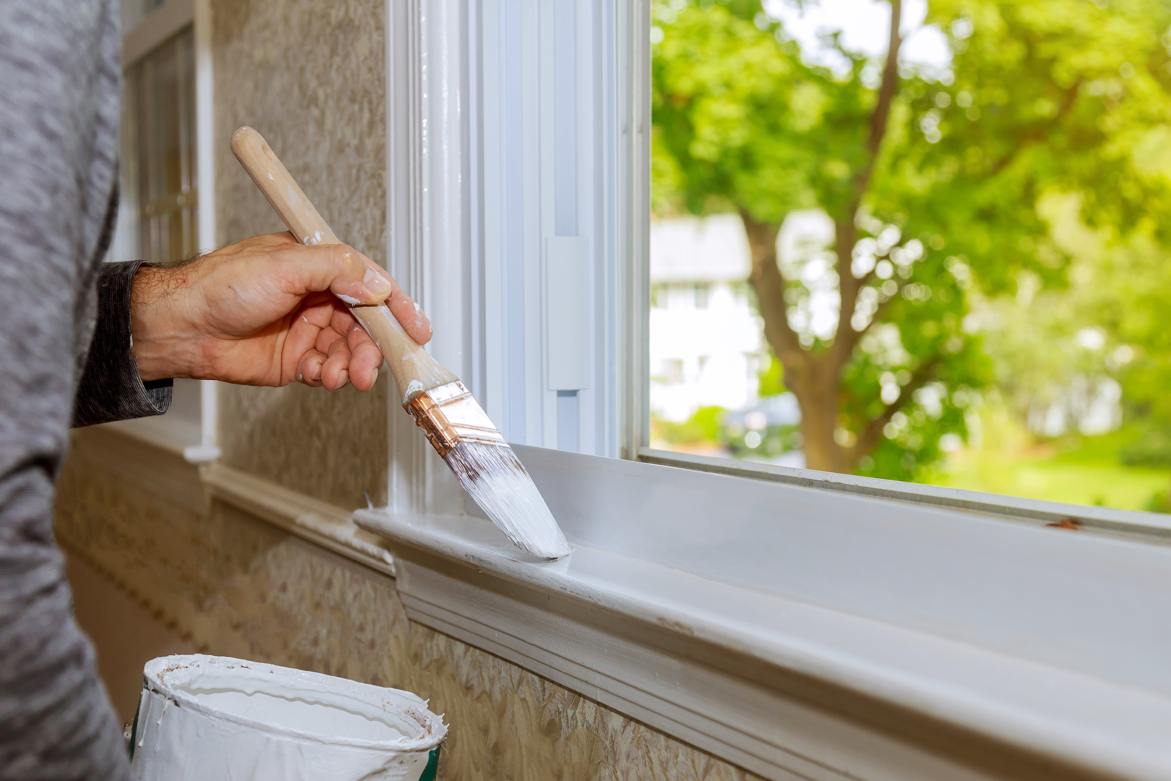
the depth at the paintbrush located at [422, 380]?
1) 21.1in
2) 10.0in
1
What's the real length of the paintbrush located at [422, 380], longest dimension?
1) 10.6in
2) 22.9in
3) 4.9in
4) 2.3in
1
